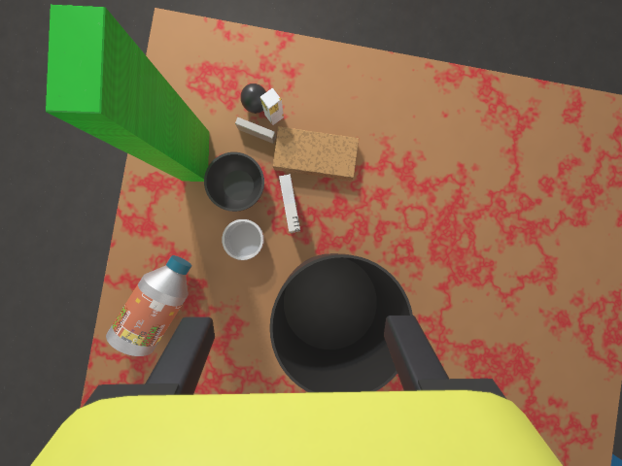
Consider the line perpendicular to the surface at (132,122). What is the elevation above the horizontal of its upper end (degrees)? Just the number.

0

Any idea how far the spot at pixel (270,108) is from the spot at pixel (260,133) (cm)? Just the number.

4.2

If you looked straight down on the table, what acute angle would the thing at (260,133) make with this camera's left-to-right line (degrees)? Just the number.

21

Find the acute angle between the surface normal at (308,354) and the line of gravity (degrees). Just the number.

87

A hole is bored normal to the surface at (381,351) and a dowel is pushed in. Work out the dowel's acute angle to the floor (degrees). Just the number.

2

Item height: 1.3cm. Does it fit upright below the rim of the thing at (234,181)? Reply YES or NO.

YES

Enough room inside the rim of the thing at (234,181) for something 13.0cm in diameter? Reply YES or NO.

NO

